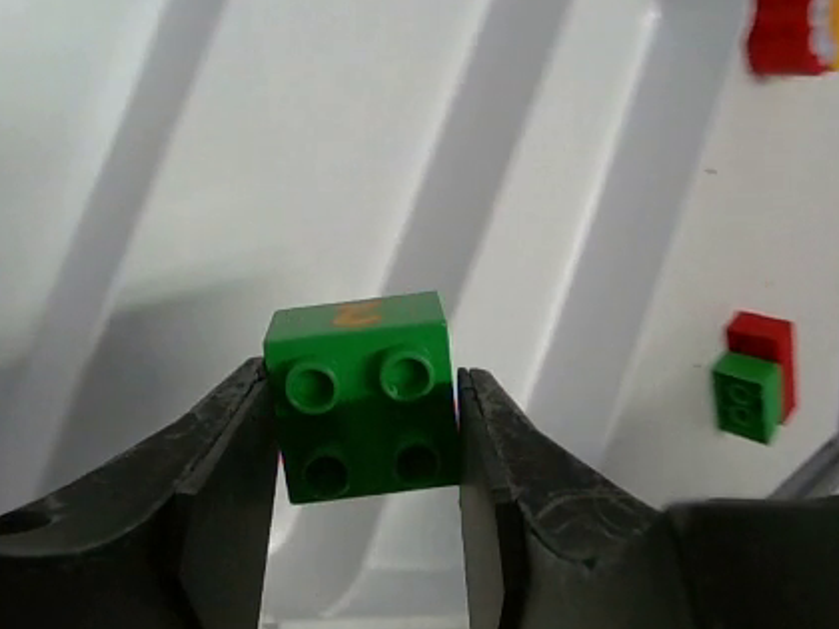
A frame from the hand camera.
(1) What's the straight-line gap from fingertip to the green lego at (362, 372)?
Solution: 0.016 meters
